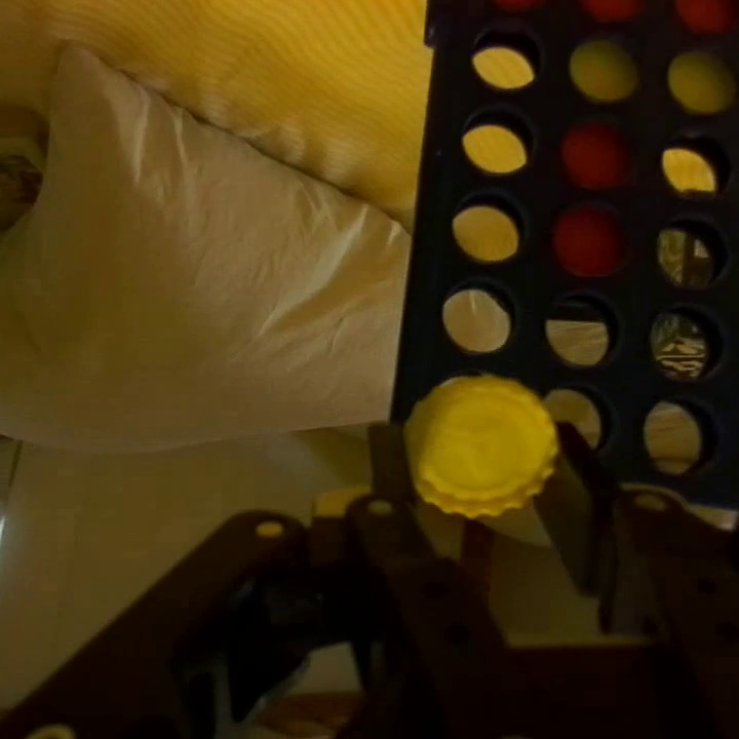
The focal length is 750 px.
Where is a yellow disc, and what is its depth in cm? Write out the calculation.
Position in the image: (480, 429)
Edge pixels: (407, 455), (555, 436)
Apparent size = sqrt((555 - 407)^2 + (455 - 436)^2) = 149 px
Real size: about 3.0 cm
Depth = focal length * real size / apparent size = 750 * 3.0 / 149 = 15.1 cm
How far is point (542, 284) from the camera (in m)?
0.253
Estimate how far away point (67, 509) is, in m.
1.328
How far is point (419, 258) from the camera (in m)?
0.255
